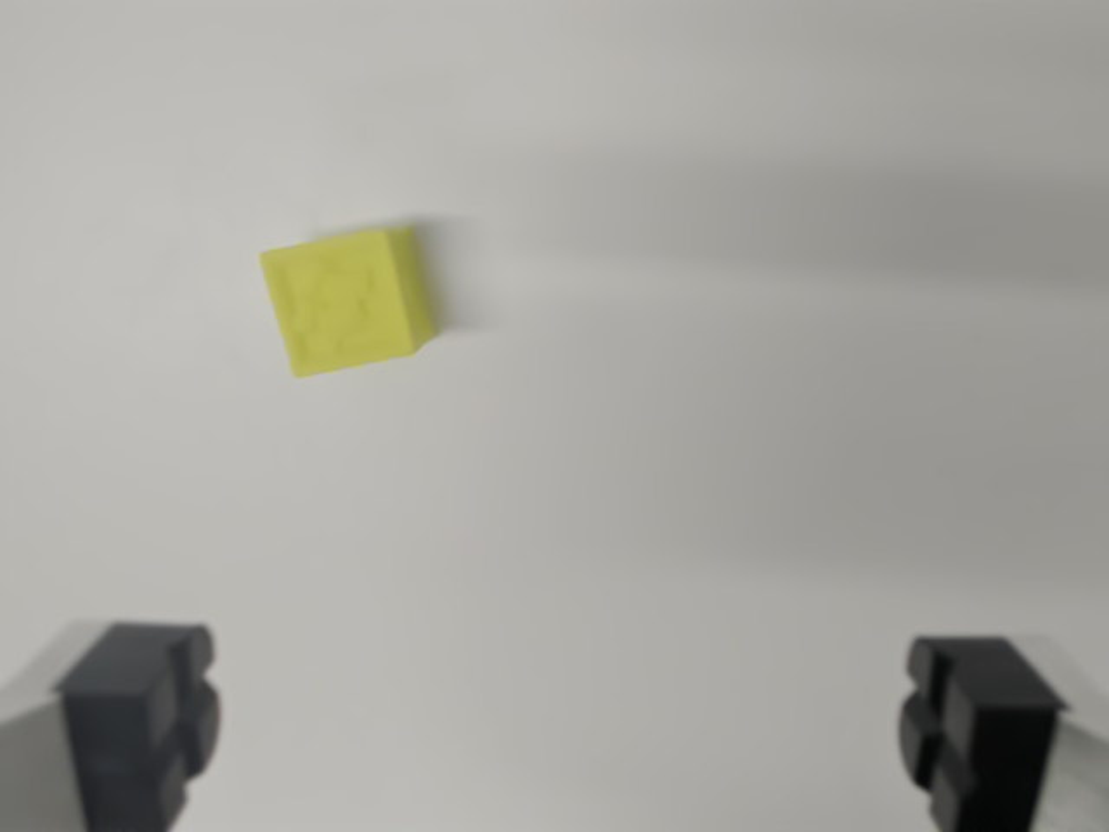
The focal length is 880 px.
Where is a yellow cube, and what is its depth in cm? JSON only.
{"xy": [343, 300], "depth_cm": 37.3}
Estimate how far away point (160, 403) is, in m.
0.440
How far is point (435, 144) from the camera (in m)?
0.404
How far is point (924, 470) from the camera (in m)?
0.440
